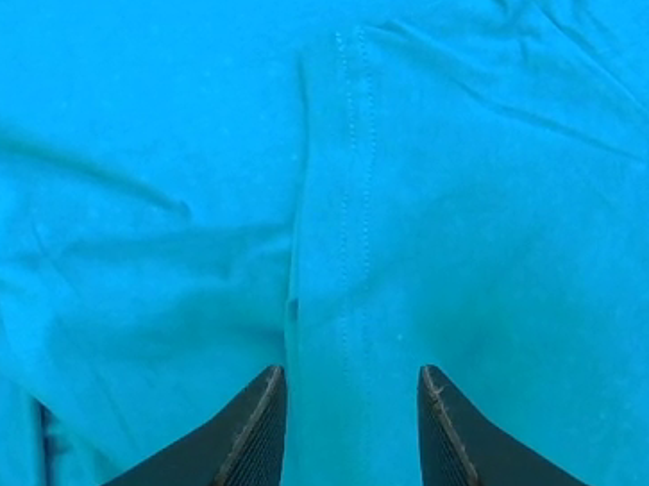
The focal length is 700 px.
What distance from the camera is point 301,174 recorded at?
9.59 inches

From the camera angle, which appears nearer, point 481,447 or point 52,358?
point 481,447

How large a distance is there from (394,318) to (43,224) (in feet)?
0.412

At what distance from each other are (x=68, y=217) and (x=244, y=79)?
0.255ft

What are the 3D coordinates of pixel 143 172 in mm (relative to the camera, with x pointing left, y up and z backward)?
(66, 26, -263)

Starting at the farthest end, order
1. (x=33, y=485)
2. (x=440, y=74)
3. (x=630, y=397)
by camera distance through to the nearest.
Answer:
(x=33, y=485) → (x=440, y=74) → (x=630, y=397)

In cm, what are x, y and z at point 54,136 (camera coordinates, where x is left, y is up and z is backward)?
(10.2, 4.0, -27.4)

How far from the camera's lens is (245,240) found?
0.779 feet

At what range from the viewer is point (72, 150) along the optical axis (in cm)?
27.1

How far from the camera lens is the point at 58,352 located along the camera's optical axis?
235 mm

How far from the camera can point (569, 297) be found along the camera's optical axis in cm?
20.7

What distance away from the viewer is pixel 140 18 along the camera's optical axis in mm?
265

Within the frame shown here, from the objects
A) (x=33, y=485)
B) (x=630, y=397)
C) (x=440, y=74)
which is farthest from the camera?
(x=33, y=485)

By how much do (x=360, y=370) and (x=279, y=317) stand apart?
31mm

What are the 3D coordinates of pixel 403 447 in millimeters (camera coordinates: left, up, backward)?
(-26, -67, -226)

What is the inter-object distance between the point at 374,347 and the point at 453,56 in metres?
0.095

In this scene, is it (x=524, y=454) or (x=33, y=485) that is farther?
(x=33, y=485)

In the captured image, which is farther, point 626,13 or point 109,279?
point 109,279

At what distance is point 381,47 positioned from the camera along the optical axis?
23.1cm

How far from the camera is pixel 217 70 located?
0.255 metres

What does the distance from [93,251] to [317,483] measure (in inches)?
4.31

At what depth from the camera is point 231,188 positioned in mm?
253

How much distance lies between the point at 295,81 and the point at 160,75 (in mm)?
53
